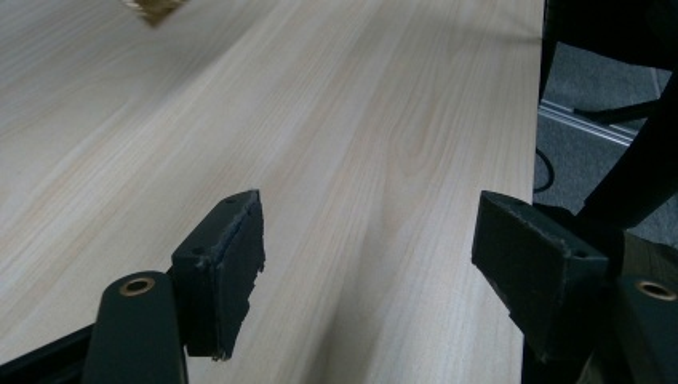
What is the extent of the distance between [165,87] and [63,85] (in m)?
0.054

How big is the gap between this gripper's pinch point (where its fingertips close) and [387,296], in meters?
0.056

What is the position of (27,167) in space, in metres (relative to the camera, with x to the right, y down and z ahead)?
(-0.148, -0.012, 0.164)

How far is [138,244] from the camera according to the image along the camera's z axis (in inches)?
5.95

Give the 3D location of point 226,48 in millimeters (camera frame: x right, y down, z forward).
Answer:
(-74, -94, 228)

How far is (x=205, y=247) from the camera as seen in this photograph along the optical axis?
7.1 centimetres

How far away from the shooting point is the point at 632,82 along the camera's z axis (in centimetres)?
138.0

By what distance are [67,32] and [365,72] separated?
19.1cm

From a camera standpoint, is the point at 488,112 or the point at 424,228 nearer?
the point at 424,228

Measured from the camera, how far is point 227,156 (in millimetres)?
182

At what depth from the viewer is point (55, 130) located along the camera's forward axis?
0.582ft

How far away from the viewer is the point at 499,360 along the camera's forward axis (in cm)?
14.4

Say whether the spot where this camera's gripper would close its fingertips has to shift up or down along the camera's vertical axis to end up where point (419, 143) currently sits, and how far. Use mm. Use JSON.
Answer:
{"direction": "up", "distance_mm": 36}

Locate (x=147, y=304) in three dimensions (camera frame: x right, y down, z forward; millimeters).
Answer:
(-33, 20, 60)

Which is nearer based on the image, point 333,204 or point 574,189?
point 333,204

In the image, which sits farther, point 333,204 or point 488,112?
point 488,112

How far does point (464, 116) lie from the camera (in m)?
0.220

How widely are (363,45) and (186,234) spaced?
176 mm

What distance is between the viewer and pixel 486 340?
14.7 centimetres

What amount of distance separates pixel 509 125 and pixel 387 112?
0.262 feet

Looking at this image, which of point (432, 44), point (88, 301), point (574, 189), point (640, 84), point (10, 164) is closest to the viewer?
point (88, 301)

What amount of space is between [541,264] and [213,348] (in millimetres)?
71

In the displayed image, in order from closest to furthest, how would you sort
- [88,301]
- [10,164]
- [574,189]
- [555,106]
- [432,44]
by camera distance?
[88,301], [10,164], [432,44], [574,189], [555,106]

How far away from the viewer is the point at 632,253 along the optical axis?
0.864 feet

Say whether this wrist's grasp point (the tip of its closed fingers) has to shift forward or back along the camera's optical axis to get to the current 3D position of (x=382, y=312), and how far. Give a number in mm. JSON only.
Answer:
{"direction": "forward", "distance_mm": 35}

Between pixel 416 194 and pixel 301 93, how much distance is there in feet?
0.308

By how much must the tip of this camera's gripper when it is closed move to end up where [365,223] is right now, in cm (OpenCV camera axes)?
(0.3, 0.8, 5.7)
